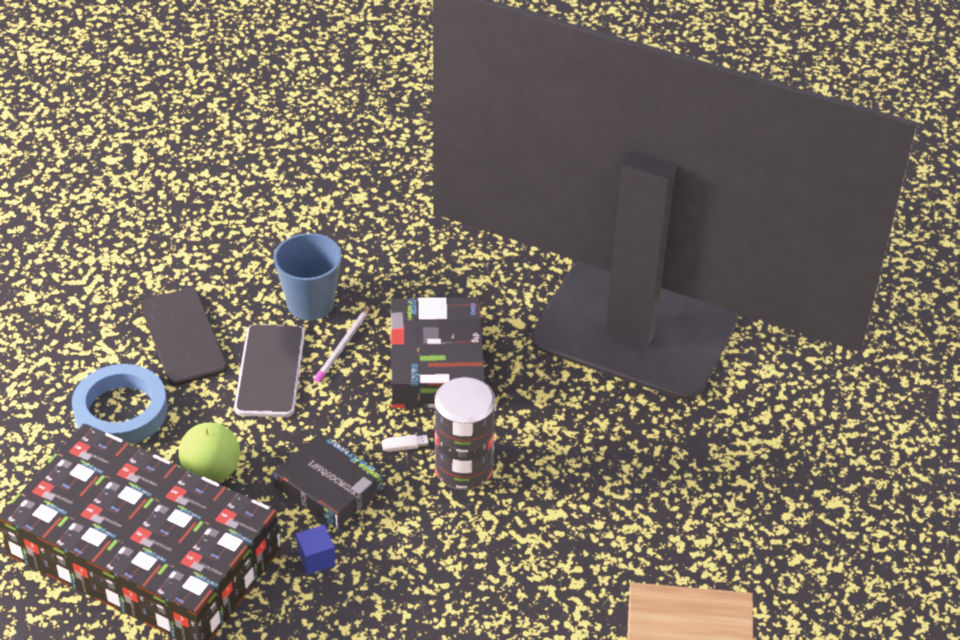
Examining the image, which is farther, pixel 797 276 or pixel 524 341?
pixel 524 341

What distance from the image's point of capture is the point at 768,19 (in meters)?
2.686

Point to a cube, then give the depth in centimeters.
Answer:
(315, 549), 195.5 centimeters

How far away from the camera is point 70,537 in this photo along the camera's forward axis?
6.276 ft

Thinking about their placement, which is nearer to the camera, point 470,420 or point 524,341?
point 470,420

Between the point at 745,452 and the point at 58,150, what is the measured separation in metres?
1.011

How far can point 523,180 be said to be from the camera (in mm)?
2144

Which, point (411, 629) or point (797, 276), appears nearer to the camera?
point (411, 629)

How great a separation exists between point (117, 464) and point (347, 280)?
1.421ft

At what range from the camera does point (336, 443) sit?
6.782 ft

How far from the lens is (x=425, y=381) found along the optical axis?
211.3 cm

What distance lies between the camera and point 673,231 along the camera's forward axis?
82.50 inches

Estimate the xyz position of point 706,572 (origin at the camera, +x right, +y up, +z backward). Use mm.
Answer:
(246, -274, -1984)

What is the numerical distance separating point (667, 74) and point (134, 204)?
787 mm

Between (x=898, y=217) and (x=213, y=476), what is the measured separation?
3.172ft

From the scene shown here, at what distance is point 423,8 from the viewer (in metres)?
2.689

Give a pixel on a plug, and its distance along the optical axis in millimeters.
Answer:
(404, 442), 2093 millimeters

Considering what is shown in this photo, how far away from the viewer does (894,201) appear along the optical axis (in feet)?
6.337

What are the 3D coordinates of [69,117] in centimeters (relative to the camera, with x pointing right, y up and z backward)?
(-56.1, 27.7, -250.1)
